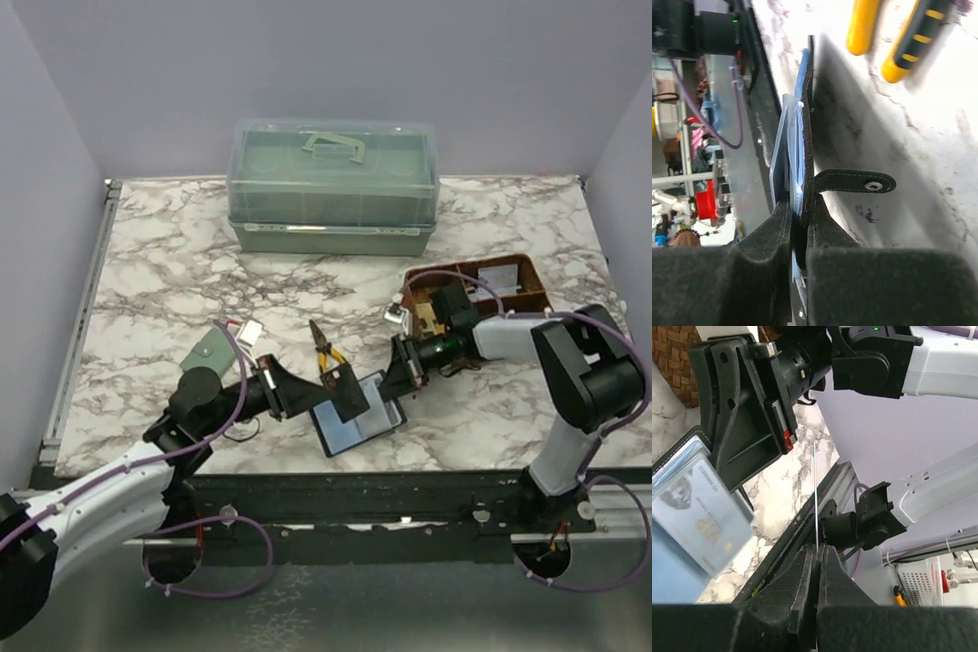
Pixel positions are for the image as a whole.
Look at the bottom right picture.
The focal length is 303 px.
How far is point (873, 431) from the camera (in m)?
0.744
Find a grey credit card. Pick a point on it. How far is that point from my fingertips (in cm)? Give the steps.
Where the fingertips would meet: at (819, 552), depth ≈ 14.9 cm
Grey credit card: at (700, 515), depth ≈ 22.3 cm
Forward = object depth − fingertip depth = 22.3 − 14.9 = 7.4 cm
Right of the fingertips ≈ -9.2 cm
Down from the fingertips ≈ -1.8 cm
Distance = √(forward² + right² + down²) = √(7.4² + (-9.2)² + (-1.8)²) = 11.9 cm
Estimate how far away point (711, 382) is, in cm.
23.6
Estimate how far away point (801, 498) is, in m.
0.518
